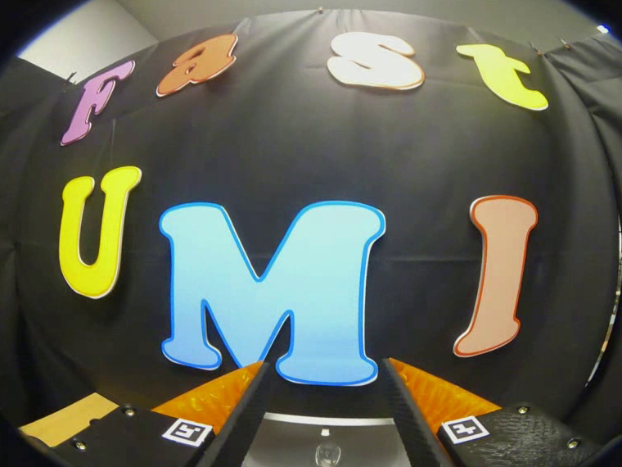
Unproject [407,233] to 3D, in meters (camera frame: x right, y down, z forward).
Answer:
(0.129, -0.002, 0.333)

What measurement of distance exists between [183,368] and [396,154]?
52.7 cm

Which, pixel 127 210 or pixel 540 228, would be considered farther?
pixel 127 210

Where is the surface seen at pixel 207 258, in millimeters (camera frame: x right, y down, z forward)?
(-150, 39, 356)

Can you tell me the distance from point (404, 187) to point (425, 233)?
0.077 meters

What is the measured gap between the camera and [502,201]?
12.61 inches

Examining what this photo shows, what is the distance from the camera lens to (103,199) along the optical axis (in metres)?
0.401

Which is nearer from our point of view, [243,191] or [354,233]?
[354,233]

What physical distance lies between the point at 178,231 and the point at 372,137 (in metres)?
0.336

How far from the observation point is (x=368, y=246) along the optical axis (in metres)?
0.330

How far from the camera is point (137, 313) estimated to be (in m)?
0.380

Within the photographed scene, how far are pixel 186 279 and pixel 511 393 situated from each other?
660mm

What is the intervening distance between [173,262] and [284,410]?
12.92 inches

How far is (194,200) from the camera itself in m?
0.377

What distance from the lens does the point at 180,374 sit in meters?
0.365

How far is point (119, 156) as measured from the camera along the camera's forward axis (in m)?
0.418

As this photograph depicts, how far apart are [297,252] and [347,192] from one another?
0.113m

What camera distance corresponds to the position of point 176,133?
406 millimetres

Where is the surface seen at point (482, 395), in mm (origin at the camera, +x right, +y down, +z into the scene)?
(319, 337, 316)

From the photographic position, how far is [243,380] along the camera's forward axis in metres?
0.114
